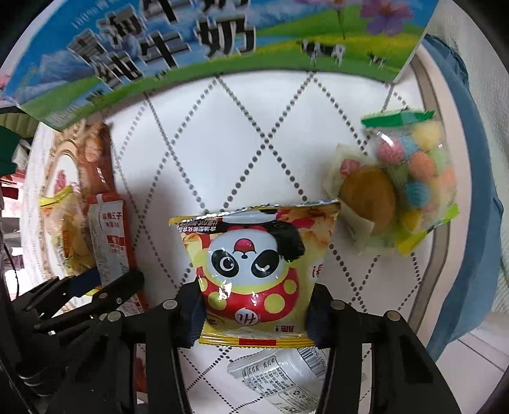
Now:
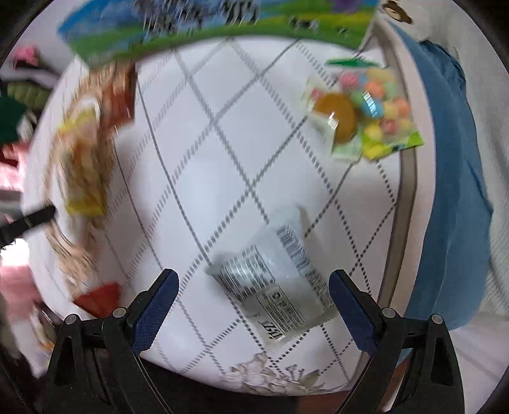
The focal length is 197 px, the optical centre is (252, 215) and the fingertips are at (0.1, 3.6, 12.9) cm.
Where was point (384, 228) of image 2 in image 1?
[405, 306]
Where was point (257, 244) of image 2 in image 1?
[278, 358]
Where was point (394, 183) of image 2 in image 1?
[423, 263]
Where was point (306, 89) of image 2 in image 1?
[333, 162]
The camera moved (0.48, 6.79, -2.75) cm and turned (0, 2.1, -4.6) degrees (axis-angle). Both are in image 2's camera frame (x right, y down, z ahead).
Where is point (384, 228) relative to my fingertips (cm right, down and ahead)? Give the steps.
Same point in image 1: (405, 306)
Lens distortion: too large to triangulate
Estimated depth ≈ 13.9 cm
Right of the camera ≈ 11.1 cm
Down from the camera ≈ 1.1 cm
Offset = (right, down, depth) − fingertips = (11.1, 1.1, 13.9) − (0.1, 3.6, 12.9) = (11.0, -2.5, 1.0) cm
Is that point where the fingertips would close? no
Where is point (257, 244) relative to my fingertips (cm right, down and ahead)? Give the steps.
Same point in image 1: (278, 358)
Lens distortion: too large to triangulate
Estimated depth ≈ 13.9 cm
Right of the camera = (x − centre x) × depth ÷ focal length = (257 − 252) × 13.9 ÷ 197 = 0.4 cm
Down from the camera = (y − centre y) × depth ÷ focal length = (244 − 215) × 13.9 ÷ 197 = 2.0 cm
Offset = (right, down, depth) − fingertips = (0.4, 2.0, 13.9) − (0.1, 3.6, 12.9) = (0.3, -1.6, 1.0) cm
Is that point where the fingertips would close? maybe
